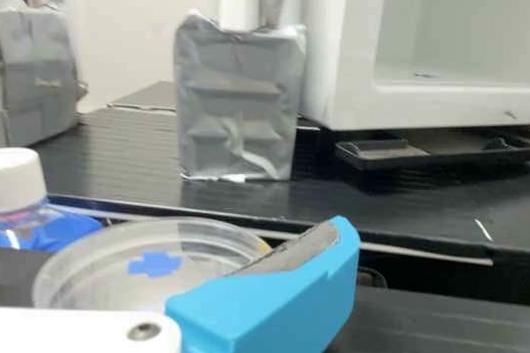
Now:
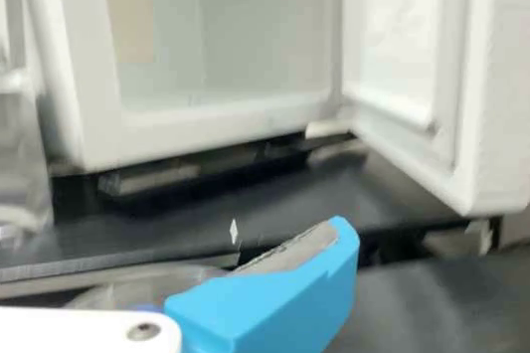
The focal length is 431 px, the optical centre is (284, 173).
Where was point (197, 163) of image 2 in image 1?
[426, 143]
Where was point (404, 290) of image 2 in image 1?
out of view
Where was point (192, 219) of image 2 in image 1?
[428, 203]
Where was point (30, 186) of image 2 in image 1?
[279, 137]
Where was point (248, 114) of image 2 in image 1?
[487, 99]
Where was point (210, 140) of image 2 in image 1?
[442, 121]
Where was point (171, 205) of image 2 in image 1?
[398, 183]
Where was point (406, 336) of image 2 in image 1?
out of view
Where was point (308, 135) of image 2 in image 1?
out of view
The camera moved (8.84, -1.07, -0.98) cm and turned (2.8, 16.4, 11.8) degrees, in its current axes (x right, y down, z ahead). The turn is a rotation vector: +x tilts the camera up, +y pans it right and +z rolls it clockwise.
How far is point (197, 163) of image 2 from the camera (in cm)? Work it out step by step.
Same point in image 1: (426, 143)
Lens distortion: small
Without the rotation = (426, 143) rotated by (-2.8, -16.4, -11.8) degrees = (292, 150)
Shift in x = 292 - 197 = 95 px
Pixels from centre = 292 - 284 = 8 px
Depth = (focal length × move right - pixels from centre × move ahead) / shift = (431 × 8.84 - 8 × (-0.98)) / 95 = (3810.04 - (-7.84)) / 95 = 3817.88 / 95 = 40.2 cm
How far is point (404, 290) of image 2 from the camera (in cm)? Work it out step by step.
Same point in image 1: out of view, so can't triangulate
Estimated depth ≈ 21.7 cm
